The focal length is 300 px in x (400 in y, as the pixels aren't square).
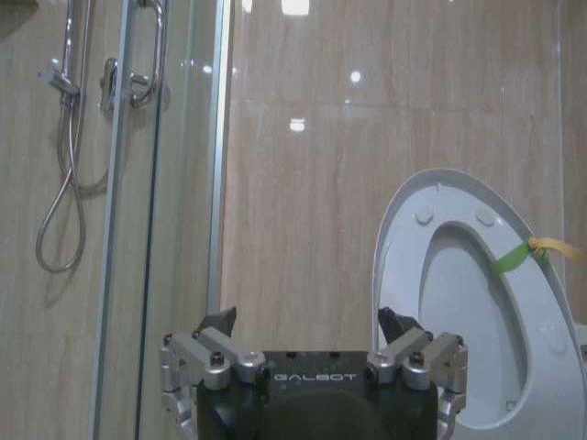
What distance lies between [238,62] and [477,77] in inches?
30.56

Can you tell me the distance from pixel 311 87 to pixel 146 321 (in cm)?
70.2

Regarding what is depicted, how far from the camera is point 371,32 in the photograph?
971 millimetres

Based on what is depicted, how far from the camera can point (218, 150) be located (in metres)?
0.90

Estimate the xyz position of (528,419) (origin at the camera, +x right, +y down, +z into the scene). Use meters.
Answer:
(0.427, 0.267, 0.533)

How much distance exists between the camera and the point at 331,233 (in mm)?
936

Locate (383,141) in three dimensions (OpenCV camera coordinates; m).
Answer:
(0.286, -0.197, 0.945)

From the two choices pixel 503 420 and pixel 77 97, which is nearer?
pixel 503 420

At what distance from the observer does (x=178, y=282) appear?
0.73 metres

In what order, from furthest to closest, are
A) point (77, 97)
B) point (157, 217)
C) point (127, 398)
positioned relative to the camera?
point (77, 97)
point (157, 217)
point (127, 398)

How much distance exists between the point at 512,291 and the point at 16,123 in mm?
1425

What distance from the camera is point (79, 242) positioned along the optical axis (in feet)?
3.03

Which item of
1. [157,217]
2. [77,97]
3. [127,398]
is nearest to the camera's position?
[127,398]

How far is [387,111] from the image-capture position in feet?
3.12

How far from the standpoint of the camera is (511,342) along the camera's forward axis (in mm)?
592

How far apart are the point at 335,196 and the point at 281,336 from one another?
0.37m

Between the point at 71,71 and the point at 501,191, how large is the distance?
135.7 cm

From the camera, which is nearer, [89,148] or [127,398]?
[127,398]

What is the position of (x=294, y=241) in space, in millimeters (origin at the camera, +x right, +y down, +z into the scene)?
(2, 42, 939)

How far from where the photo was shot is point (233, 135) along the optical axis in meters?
0.97

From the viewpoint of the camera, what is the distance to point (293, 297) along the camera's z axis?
922mm

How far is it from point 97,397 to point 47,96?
0.85m

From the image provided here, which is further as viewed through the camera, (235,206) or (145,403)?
(235,206)
